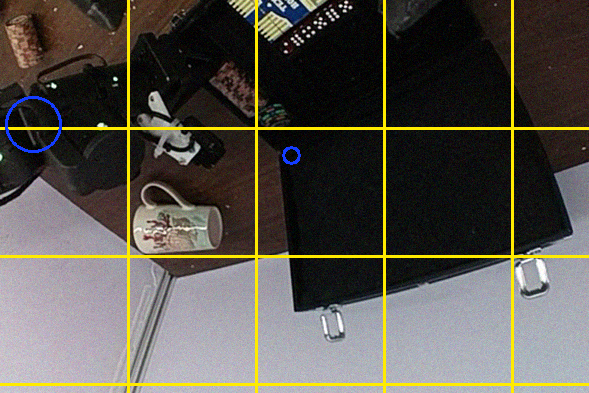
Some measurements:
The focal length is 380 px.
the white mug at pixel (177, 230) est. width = 10.0 cm
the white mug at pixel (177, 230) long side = 15.3 cm
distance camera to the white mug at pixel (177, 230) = 62.5 cm
